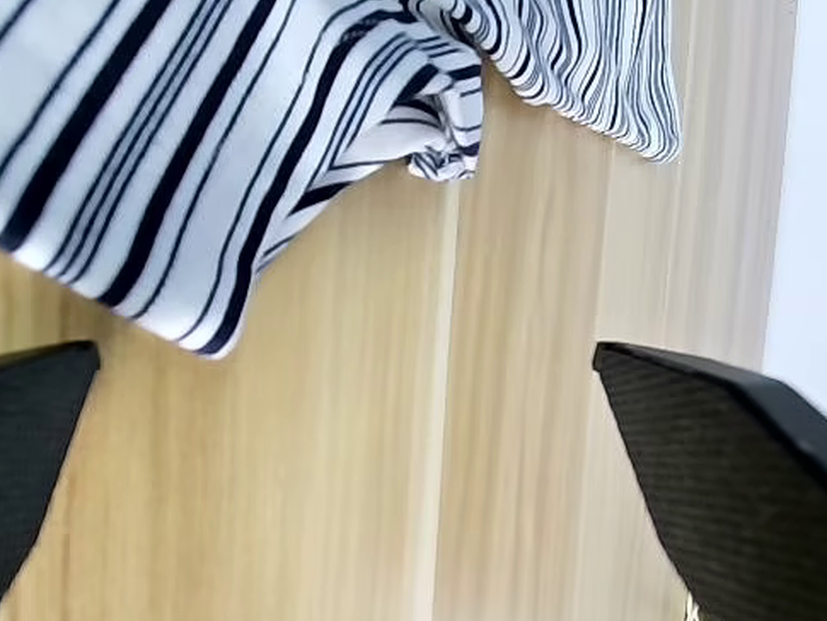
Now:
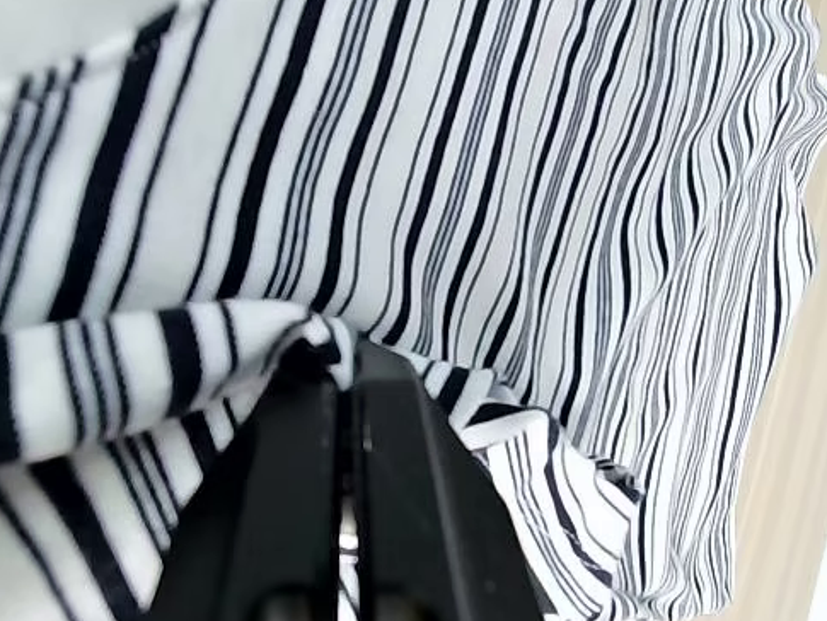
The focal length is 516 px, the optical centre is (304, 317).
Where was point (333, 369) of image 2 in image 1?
moved
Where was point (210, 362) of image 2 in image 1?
moved
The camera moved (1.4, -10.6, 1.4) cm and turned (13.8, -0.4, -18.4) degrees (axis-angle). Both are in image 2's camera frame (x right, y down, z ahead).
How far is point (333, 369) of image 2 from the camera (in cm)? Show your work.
Match in image 1: it moved, so can't triangulate
Estimated depth ~ 8.1 cm
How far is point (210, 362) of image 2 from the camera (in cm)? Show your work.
Match in image 1: it moved, so can't triangulate
Estimated depth ~ 8.4 cm
